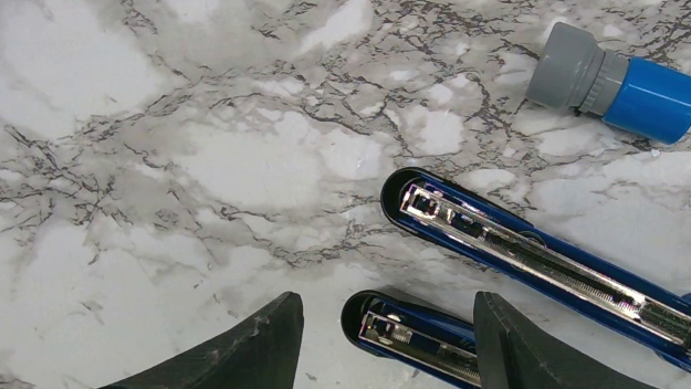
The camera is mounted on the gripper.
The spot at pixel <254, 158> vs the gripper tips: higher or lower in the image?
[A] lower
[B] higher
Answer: B
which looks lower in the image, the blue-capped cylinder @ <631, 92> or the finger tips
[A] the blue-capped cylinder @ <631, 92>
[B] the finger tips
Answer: B
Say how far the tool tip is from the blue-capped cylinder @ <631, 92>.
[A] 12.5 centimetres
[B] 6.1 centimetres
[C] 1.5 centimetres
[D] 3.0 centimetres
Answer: A
